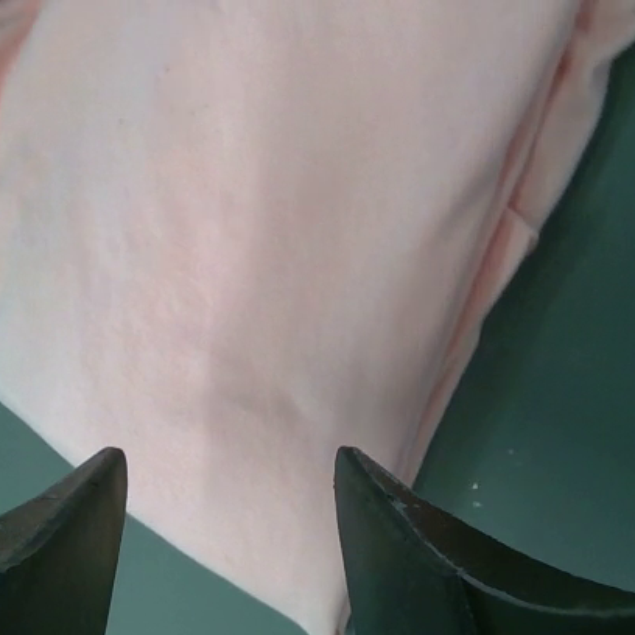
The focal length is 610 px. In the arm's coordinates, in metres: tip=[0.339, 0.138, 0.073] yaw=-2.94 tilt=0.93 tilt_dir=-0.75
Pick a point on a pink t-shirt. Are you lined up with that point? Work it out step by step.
Pink t-shirt: at (245, 234)
Going straight down, the gripper lands at: (304, 433)
Offset right in the image ≈ -0.022 m
Offset up in the image ≈ 0.058 m
Image right, in the arm's axes = (cos(yaw), sin(yaw)) = (cos(-2.94), sin(-2.94)) = (-0.980, -0.200)
Image up, in the arm's axes = (-sin(yaw), cos(yaw)) = (0.200, -0.980)
Move = offset right * image right + offset up * image up = -0.022 * (-0.980, -0.200) + 0.058 * (0.200, -0.980) = (0.033, -0.052) m
Goal = tip + move = (0.339, 0.138) + (0.033, -0.052) = (0.372, 0.086) m
Distance to move = sqrt(0.033^2 + (-0.052)^2) = 0.062 m
Lined up (within 0.02 m)? 0.062 >= 0.02, so no
